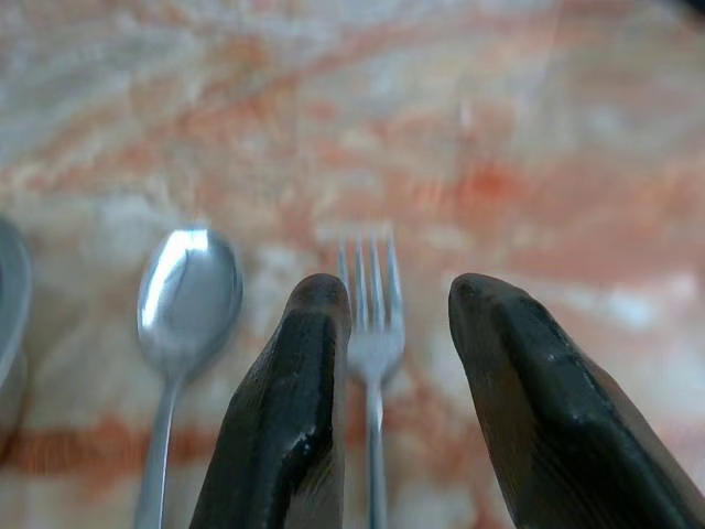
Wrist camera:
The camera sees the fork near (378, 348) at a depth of 0.145 m.
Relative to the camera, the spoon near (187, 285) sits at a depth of 0.156 m.
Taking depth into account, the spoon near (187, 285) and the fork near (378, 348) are 0.070 m apart.
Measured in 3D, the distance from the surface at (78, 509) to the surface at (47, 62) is 0.387 m.
